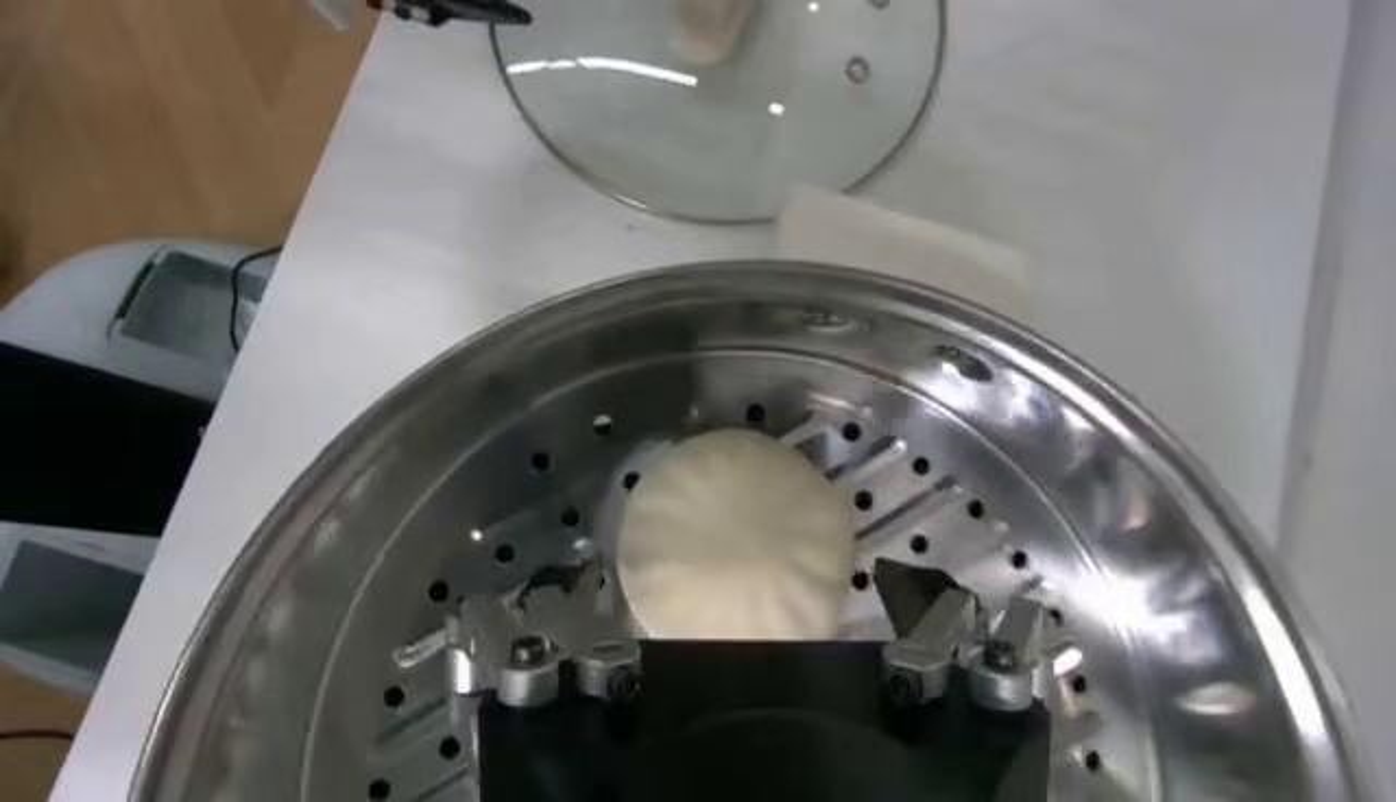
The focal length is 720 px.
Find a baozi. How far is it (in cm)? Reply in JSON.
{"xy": [731, 535], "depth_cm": 20.7}
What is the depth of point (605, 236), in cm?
42.1
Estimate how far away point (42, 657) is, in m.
0.842
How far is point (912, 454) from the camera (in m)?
0.255
